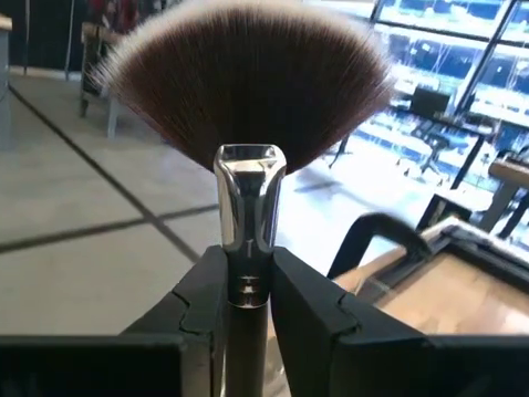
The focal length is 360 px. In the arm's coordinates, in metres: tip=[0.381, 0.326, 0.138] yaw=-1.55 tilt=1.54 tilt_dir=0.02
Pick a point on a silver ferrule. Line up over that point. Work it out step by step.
Silver ferrule: pixel (248, 188)
Where the gripper would land: (250, 264)
Error right in the image ≈ -0.006 m
Error up in the image ≈ -0.007 m, after correcting for the viewing angle (in raw pixels, the point is above the landing spot)
Image right, in the arm's axes = (cos(yaw), sin(yaw)) = (cos(-1.55), sin(-1.55)) = (0.021, -1.000)
Image up, in the arm's axes = (-sin(yaw), cos(yaw)) = (1.000, 0.021)
Move = error right × image right + error up × image up = -0.006 × (0.021, -1.000) + (-0.007) × (1.000, 0.021) = (-0.007, 0.006) m
Goal = tip + move = (0.381, 0.326) + (-0.007, 0.006) = (0.374, 0.332) m
Distance to move = √((-0.007)² + 0.006²) = 0.009 m
Lined up before moving (within 0.02 m)? 0.009 < 0.02, so yes
